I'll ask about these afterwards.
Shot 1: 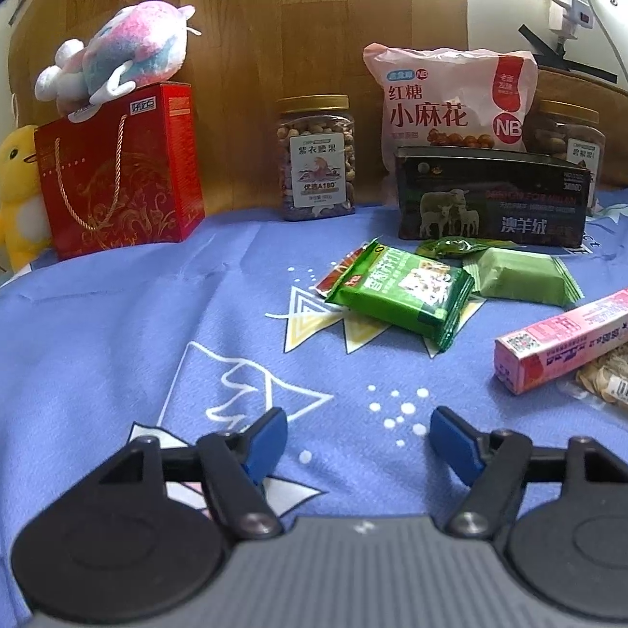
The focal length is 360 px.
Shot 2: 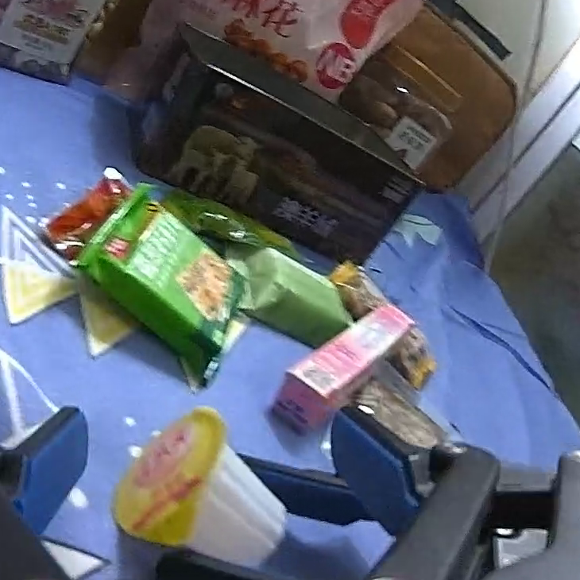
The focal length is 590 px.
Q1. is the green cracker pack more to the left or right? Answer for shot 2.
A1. Left.

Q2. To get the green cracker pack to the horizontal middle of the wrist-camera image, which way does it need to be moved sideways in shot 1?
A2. Left.

